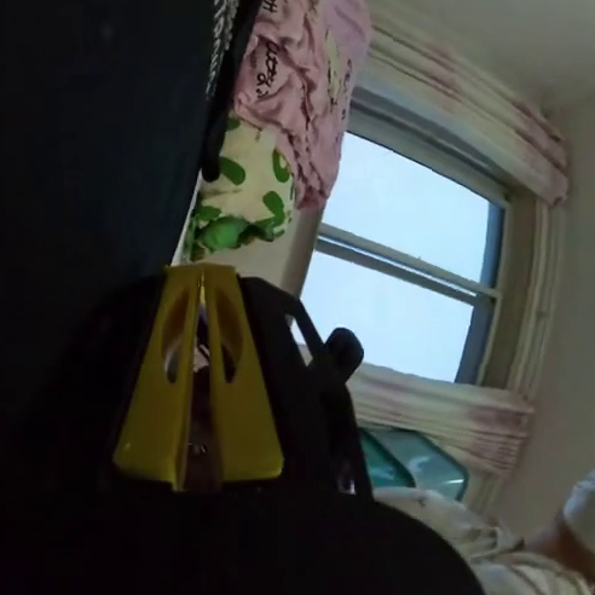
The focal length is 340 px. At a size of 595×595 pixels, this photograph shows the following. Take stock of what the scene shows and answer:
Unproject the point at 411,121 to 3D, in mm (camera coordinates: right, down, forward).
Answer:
(822, -1126, 2069)

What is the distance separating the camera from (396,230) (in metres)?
2.239

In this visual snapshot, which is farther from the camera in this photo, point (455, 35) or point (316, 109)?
point (455, 35)

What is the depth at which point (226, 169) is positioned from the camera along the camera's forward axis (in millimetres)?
829

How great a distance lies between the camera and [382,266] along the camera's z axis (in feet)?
7.149

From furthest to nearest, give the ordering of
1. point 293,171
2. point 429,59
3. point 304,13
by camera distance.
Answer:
point 429,59
point 293,171
point 304,13

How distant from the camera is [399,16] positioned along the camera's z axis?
1733 millimetres

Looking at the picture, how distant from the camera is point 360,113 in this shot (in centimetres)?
207.8

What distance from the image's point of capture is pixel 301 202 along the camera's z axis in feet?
4.711

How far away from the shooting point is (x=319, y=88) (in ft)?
3.017

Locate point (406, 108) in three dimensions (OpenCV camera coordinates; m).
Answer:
(0.746, -1.135, 1.912)

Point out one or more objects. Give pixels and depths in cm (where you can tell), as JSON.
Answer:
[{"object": "green-patterned quilt", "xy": [242, 192], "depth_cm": 87.9}, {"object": "window", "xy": [405, 272]}, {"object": "masked person", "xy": [576, 562]}, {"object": "pink cloth", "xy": [308, 42], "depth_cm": 78.6}]

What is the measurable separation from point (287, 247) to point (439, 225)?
4.073ft

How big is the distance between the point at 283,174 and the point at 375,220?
130.7 centimetres

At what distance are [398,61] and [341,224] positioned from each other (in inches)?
42.49

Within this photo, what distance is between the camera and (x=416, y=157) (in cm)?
223.4

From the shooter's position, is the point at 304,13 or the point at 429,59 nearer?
the point at 304,13

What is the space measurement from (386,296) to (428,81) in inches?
53.98
